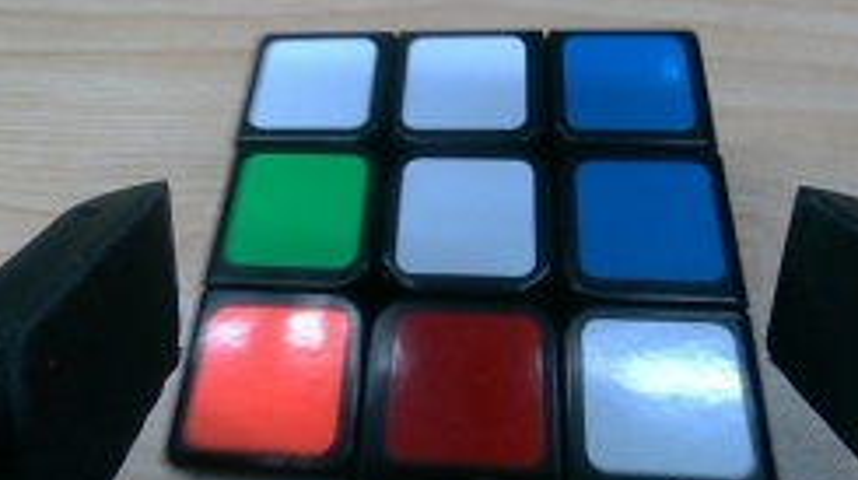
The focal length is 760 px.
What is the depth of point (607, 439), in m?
0.070
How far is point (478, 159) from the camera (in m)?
0.077
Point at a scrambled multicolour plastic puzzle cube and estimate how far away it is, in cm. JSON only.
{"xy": [467, 401], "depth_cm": 7.3}
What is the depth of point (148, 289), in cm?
8.4
